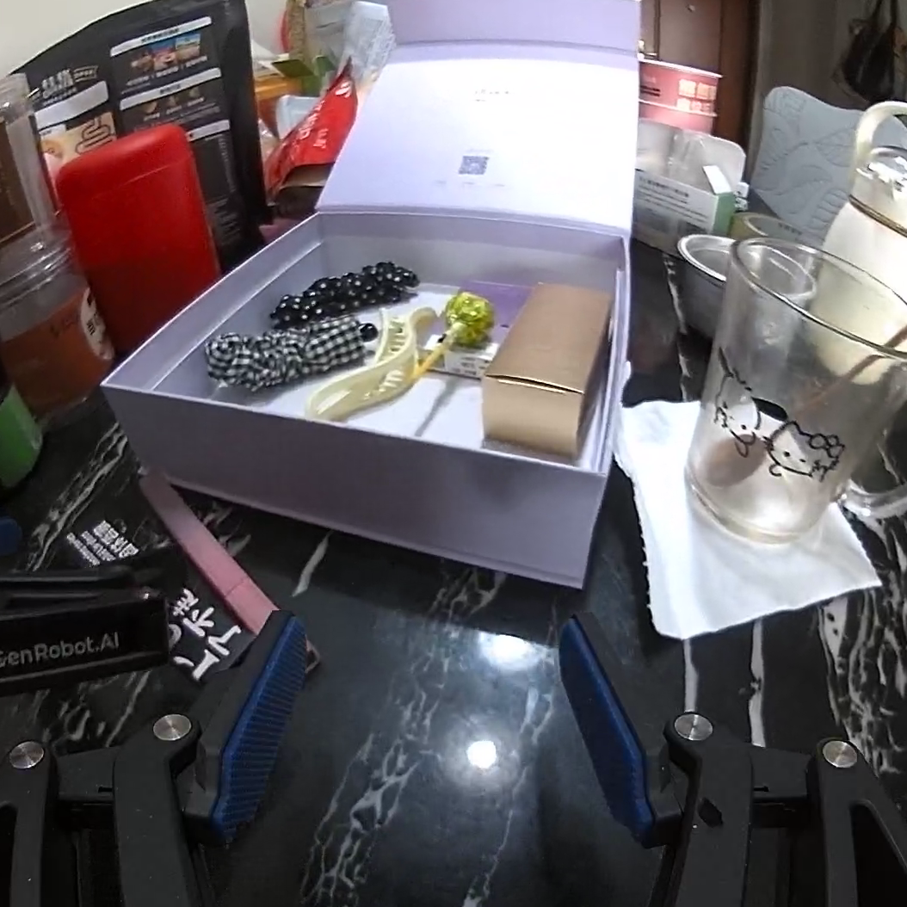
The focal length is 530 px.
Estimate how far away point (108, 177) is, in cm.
24.3
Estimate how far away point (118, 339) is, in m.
0.32
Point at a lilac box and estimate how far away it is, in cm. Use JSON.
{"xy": [484, 159], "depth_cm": 32.1}
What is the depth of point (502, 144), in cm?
32.0
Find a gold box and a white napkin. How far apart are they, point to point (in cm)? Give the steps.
Gold box: pixel (537, 385), depth: about 21.3 cm
White napkin: pixel (713, 578), depth: about 18.7 cm
Gap in the image plane: about 10.4 cm
Depth gap = 21.3 - 18.7 = 2.6 cm
Straight-line distance = sqrt(gap in the image plane^2 + depth gap^2) = sqrt(10.4^2 + 2.6^2) = 10.7 cm
